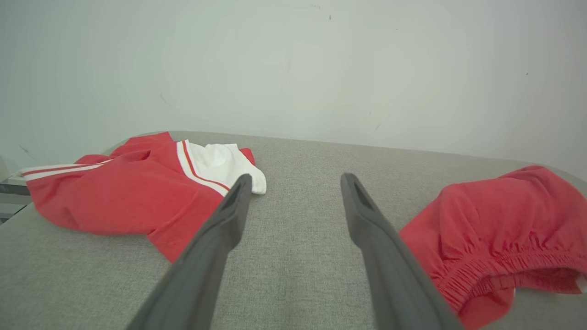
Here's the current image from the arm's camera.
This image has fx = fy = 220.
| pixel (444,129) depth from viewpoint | 63.0 cm. |
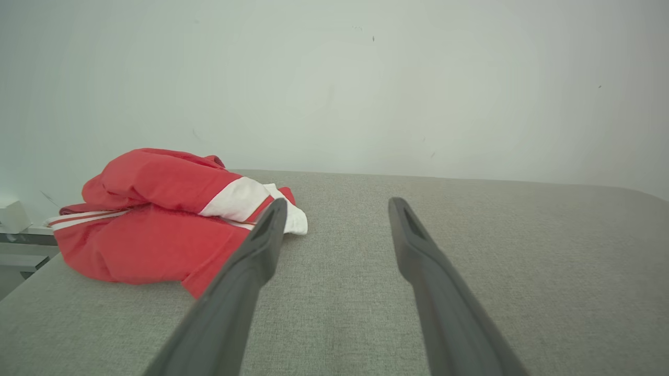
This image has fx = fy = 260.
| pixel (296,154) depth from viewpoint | 61.6 cm. |
